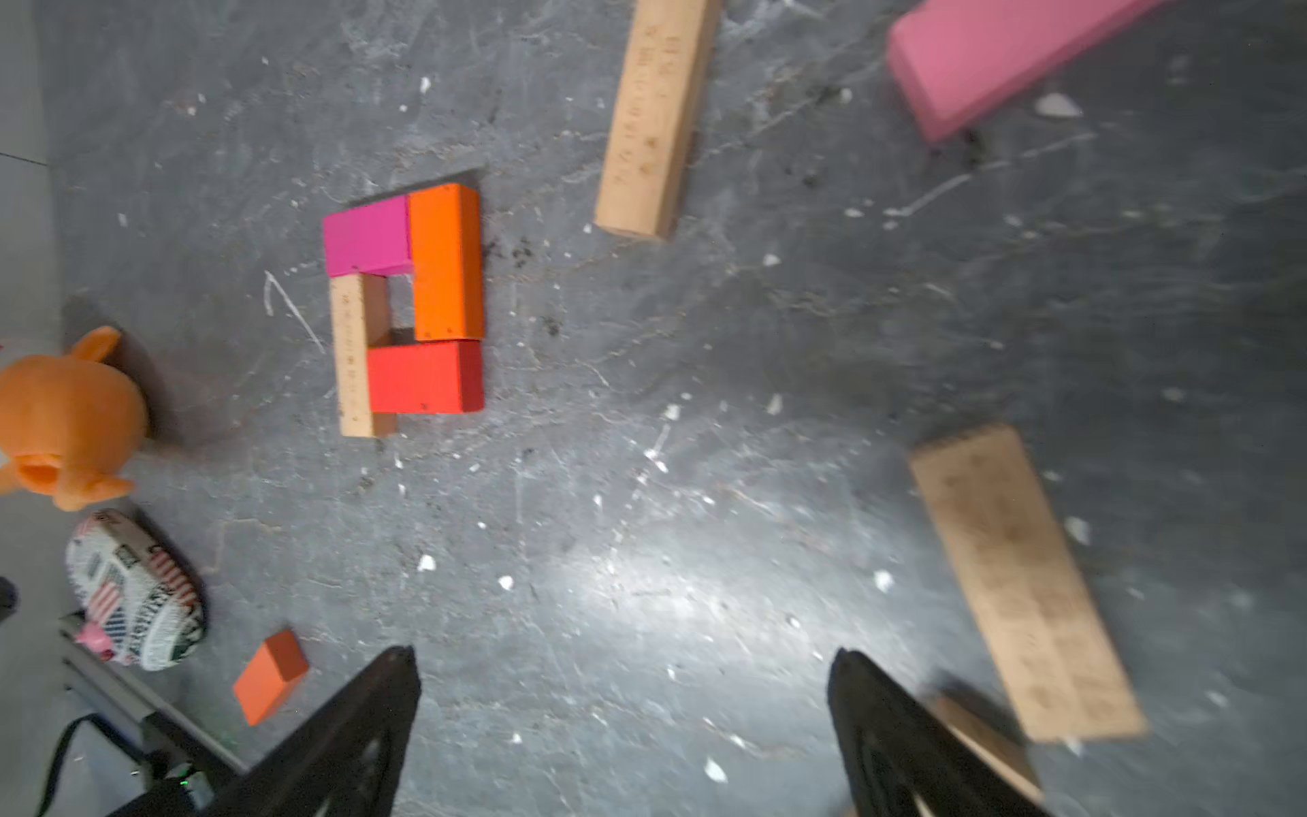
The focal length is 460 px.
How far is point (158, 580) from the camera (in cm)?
33.8
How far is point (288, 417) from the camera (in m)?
0.280
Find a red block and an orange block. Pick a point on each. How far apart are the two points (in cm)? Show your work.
Red block: pixel (424, 378), depth ~ 20.7 cm
Orange block: pixel (442, 208), depth ~ 19.4 cm
Gap in the image plane ~ 6.8 cm
Depth gap = 20.7 - 19.4 = 1.3 cm
Total distance = sqrt(gap in the image plane**2 + depth gap**2) = sqrt(6.8**2 + 1.3**2) = 6.9 cm
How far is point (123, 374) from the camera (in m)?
0.355
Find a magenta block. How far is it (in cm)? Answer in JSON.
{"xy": [365, 233], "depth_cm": 21.6}
